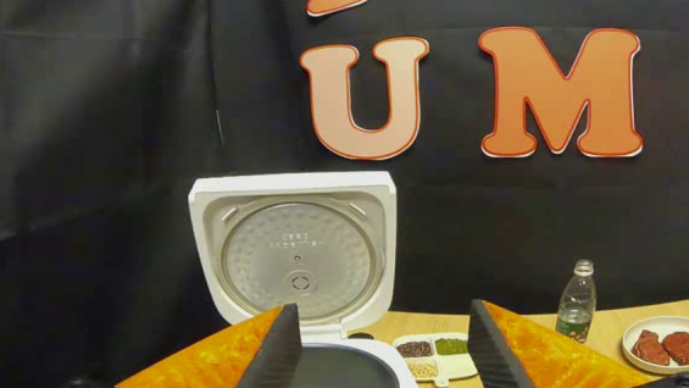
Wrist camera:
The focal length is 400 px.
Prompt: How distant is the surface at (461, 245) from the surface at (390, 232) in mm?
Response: 458

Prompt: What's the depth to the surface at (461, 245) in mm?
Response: 858

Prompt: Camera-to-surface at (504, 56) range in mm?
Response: 723

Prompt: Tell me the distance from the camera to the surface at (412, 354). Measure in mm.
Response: 662

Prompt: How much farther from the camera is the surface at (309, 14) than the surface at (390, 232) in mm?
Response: 435

